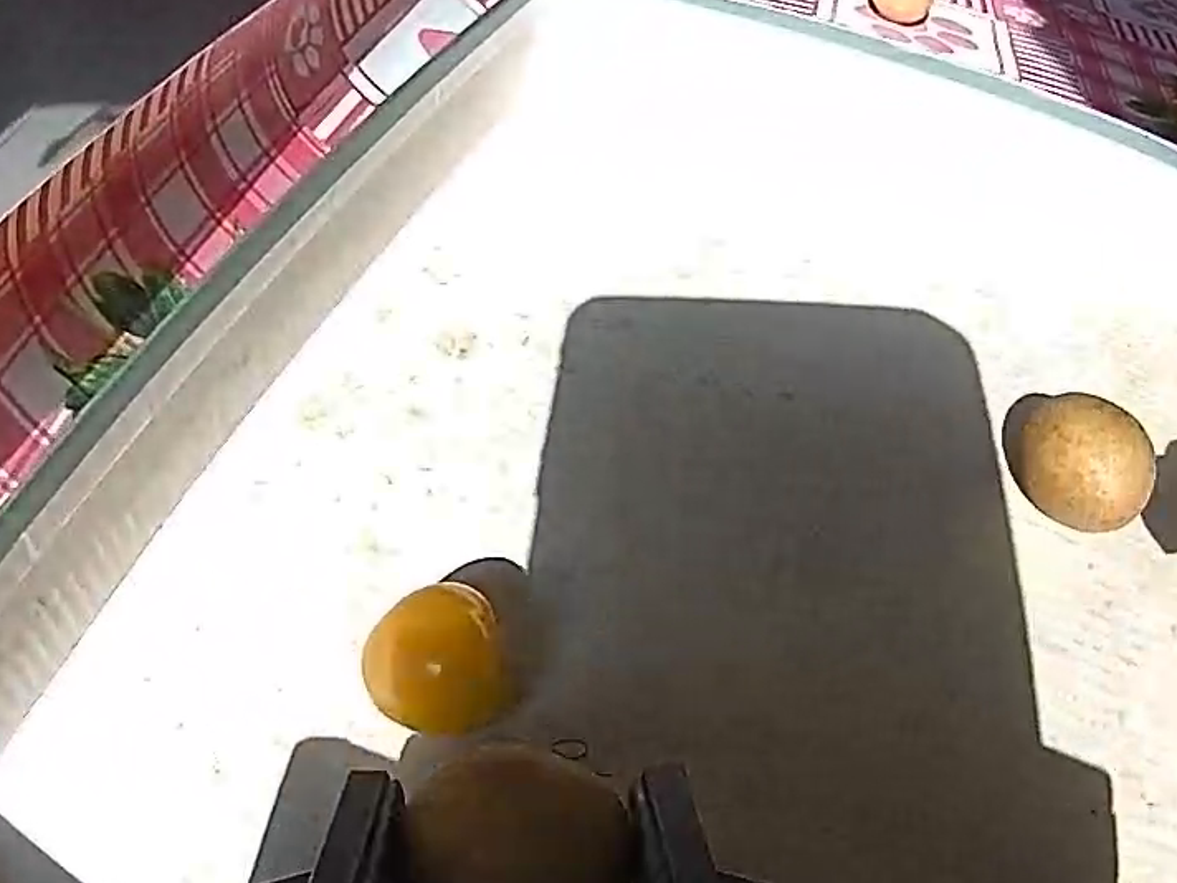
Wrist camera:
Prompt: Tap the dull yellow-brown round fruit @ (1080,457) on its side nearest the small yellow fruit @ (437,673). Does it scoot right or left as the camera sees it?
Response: right

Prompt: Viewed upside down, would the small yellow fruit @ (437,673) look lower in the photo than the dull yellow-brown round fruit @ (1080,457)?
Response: no

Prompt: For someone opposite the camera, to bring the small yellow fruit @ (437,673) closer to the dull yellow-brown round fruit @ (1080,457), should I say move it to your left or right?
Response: left

